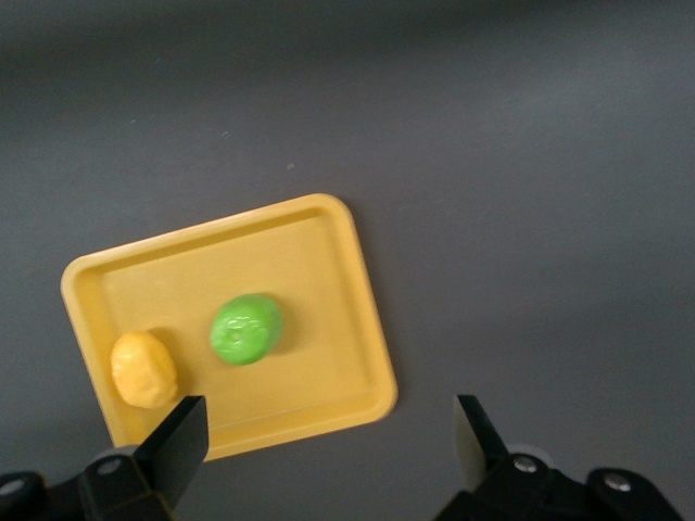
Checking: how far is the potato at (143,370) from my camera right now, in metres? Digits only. 0.432
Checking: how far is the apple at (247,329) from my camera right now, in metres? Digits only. 0.415
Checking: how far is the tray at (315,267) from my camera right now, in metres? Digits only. 0.474
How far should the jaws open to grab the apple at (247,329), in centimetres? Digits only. 8.0
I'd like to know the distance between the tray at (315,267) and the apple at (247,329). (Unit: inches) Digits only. 4.2
